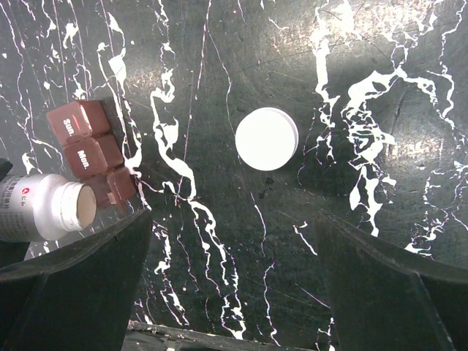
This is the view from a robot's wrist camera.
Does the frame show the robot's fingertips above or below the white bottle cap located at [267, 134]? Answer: below
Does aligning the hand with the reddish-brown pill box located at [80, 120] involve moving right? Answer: nope
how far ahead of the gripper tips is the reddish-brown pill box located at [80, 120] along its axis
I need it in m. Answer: 0.090 metres
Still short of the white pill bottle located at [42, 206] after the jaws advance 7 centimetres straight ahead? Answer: nope
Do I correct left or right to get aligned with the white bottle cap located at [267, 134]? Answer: right
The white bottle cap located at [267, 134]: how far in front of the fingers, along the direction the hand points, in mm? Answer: 55 millimetres
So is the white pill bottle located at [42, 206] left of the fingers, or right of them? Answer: left
